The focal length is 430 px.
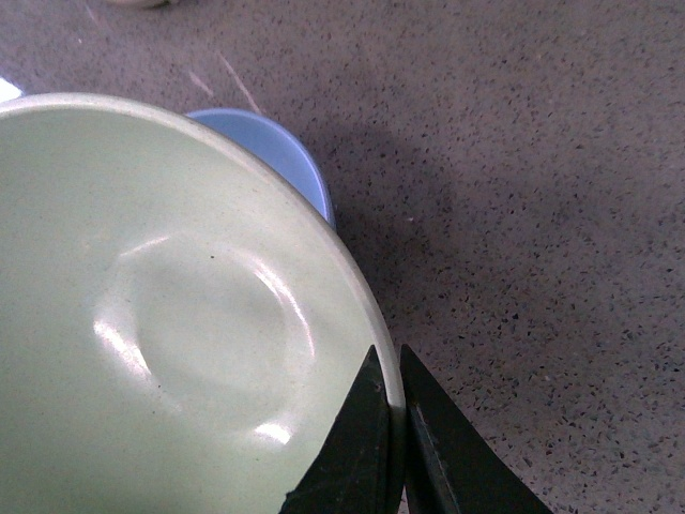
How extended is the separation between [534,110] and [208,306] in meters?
0.196

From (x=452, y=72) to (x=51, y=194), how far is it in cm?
21.1

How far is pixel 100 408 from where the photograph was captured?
0.141 metres

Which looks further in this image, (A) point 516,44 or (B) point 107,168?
(A) point 516,44

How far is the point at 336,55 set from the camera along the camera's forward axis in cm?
26.6

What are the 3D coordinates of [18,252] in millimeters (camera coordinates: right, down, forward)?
(-97, -3, 126)

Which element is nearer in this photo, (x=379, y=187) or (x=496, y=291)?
(x=496, y=291)

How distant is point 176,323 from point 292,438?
0.053 meters

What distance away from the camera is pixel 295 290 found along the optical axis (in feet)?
0.413

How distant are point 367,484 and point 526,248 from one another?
18.1 centimetres

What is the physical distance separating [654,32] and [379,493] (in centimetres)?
26.8

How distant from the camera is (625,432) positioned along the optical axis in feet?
0.616

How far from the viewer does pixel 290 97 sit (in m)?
0.268

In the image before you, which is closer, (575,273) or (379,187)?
(575,273)

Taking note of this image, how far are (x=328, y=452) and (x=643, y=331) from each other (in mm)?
189

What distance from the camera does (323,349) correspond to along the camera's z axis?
0.413 ft

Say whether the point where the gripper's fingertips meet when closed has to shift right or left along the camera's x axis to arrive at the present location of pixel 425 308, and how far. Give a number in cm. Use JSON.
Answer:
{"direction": "right", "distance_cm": 3.5}

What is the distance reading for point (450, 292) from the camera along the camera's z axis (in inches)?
8.65

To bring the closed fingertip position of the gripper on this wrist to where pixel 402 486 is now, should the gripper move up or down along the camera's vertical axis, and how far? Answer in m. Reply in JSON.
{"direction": "down", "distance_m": 0.019}

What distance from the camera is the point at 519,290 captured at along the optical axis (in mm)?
211

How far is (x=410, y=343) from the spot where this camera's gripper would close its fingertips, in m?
0.124

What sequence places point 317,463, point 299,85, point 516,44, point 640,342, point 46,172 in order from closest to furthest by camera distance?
point 317,463 < point 46,172 < point 640,342 < point 516,44 < point 299,85

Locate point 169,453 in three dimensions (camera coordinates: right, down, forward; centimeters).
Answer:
(-5.7, 6.3, 14.0)

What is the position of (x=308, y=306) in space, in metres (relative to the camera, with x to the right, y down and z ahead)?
(-0.010, 0.013, 0.125)

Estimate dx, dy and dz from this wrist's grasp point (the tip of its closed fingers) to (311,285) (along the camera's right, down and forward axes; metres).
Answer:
(-0.016, -0.016, 0.019)

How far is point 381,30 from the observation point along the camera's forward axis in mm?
260

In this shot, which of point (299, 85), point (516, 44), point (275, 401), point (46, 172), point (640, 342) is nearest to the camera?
point (46, 172)
